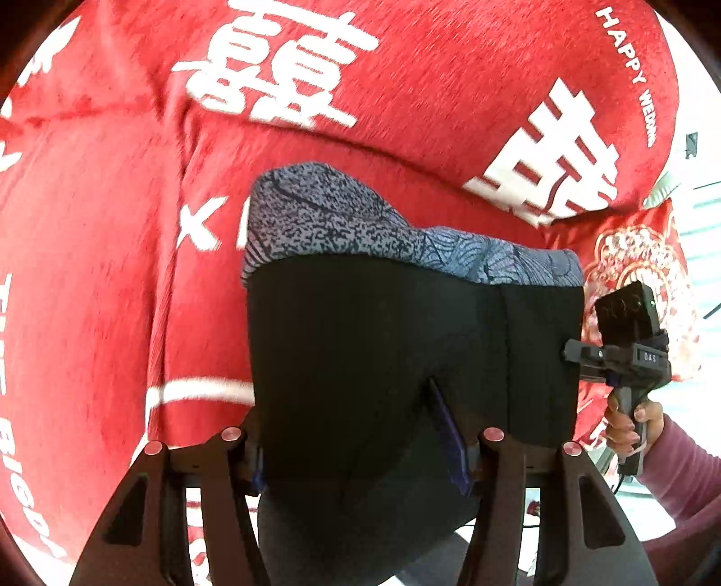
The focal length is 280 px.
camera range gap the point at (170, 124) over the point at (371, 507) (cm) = 8
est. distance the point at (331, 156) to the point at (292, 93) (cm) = 9
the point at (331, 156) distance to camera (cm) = 27
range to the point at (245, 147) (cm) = 24
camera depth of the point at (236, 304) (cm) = 21
